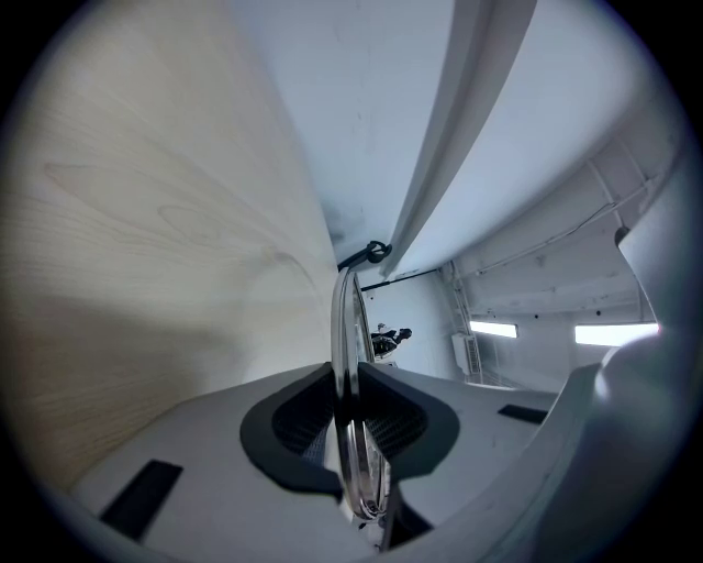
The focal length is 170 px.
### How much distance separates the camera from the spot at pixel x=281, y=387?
approx. 0.2 ft

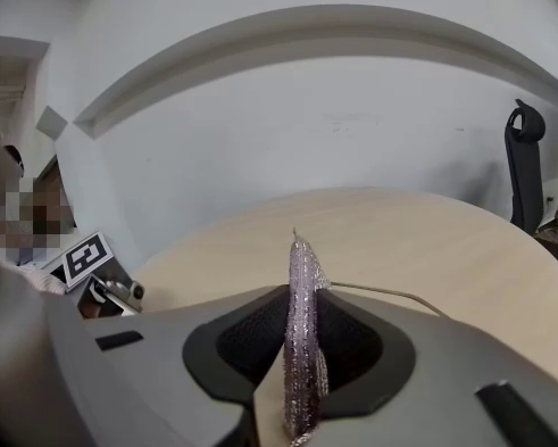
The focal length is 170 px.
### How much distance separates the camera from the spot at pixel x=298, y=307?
approx. 0.3 ft

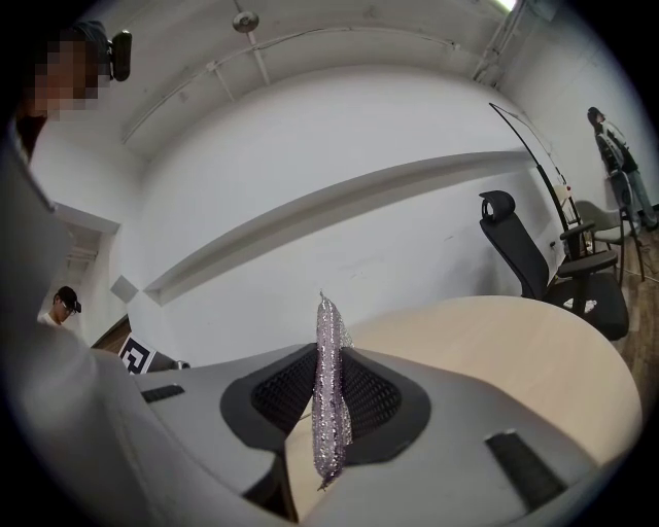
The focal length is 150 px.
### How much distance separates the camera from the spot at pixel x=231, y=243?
approx. 3.0 ft

